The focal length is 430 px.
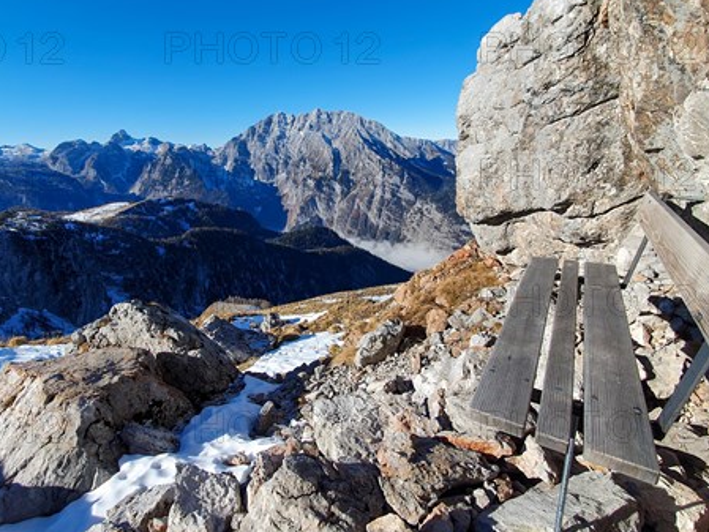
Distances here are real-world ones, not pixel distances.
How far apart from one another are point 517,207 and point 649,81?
346 centimetres

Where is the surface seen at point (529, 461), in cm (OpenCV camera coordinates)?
(174, 196, 454)

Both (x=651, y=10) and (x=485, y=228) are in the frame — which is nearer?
(x=651, y=10)

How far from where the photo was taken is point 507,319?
5.16 meters

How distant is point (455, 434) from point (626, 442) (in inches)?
78.3

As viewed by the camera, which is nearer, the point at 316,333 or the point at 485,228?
the point at 485,228

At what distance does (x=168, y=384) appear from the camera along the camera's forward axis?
828 cm

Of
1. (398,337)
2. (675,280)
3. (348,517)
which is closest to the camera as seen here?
(348,517)

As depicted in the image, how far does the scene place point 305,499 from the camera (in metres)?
3.97

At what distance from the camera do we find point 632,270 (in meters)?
7.22

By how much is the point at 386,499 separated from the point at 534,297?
10.4ft

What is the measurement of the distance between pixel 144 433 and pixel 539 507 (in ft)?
18.3

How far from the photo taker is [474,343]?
703cm

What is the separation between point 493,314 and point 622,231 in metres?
2.60

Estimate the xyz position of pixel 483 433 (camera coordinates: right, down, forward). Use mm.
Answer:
(1390, 1825, 4880)

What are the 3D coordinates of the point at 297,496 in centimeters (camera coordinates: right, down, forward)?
(-54, 213, 400)

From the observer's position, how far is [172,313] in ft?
34.7

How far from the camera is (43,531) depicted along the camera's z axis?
5052 mm

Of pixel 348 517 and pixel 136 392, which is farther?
pixel 136 392

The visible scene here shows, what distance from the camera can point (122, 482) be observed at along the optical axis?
5.65m

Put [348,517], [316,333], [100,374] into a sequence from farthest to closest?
[316,333]
[100,374]
[348,517]

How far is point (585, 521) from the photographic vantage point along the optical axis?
3.77 m

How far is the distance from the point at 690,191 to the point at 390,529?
561cm
